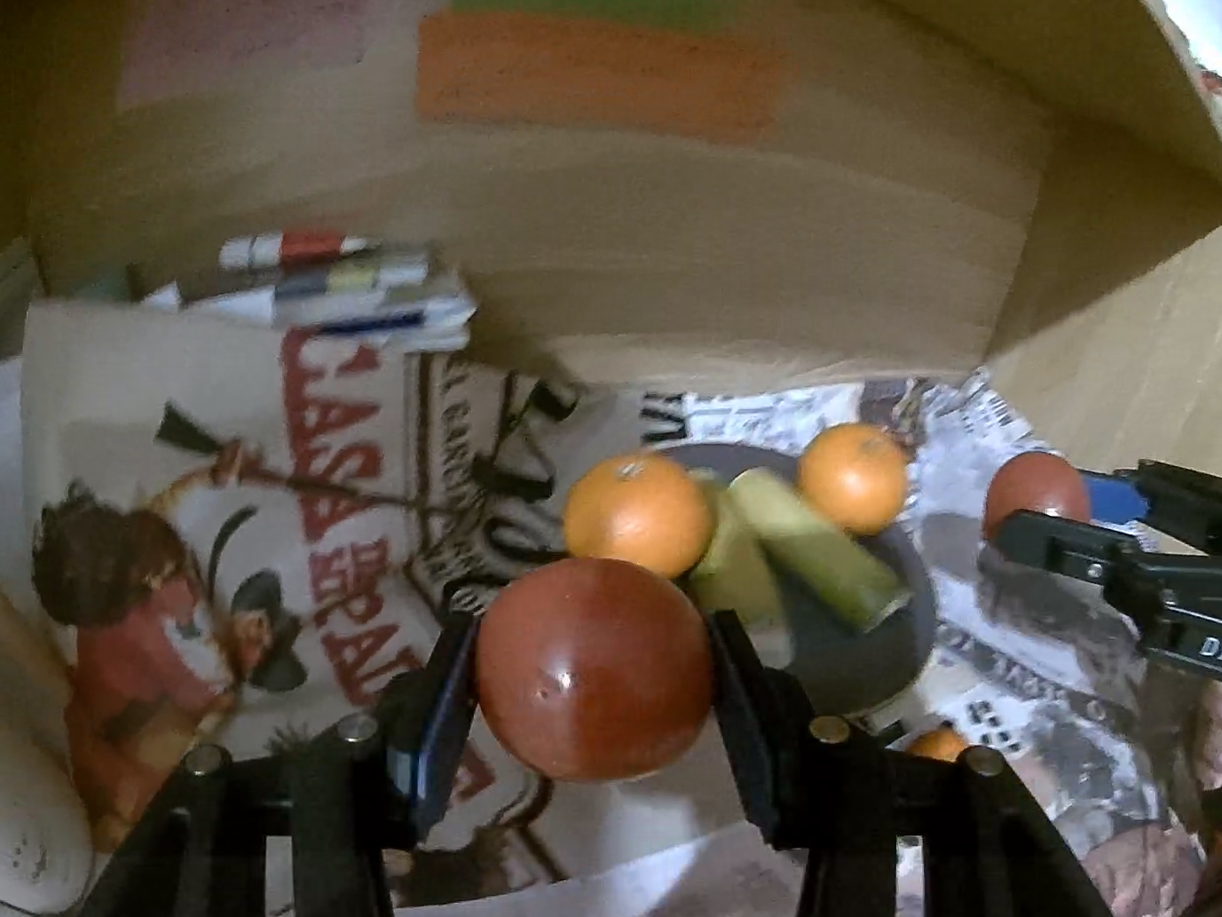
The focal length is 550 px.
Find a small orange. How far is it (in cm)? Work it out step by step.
Pixel: (636, 507)
Opposite edges: (569, 494), (713, 528)
Size in the image = √((713 - 569)² + (528 - 494)²) = 148 px
Real size ≈ 6.2 cm
Depth = focal length · real size / size in the image = 550 · 6.2 / 148 = 23.0 cm
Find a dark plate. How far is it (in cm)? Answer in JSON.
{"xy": [848, 671], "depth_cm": 21.9}
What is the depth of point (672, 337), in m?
0.348
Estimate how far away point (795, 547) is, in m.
0.255
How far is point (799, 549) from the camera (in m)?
0.254
